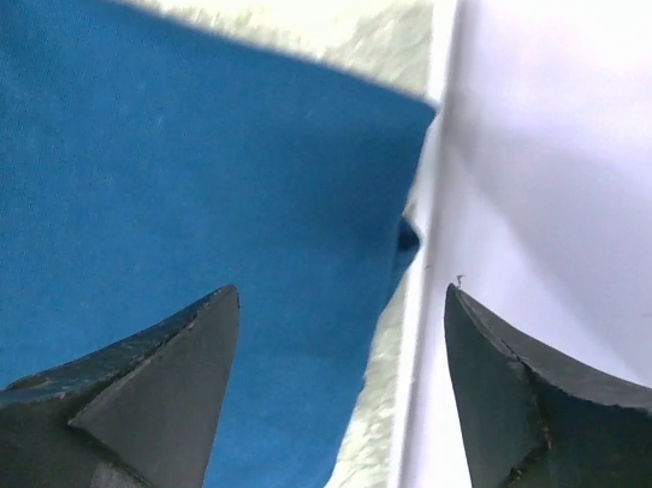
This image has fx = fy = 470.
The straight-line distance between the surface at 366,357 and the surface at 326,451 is 2.3 in.
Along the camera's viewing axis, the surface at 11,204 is 6.9 in out.
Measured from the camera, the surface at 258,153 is 7.5 in away.
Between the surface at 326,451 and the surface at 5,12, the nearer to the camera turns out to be the surface at 5,12.
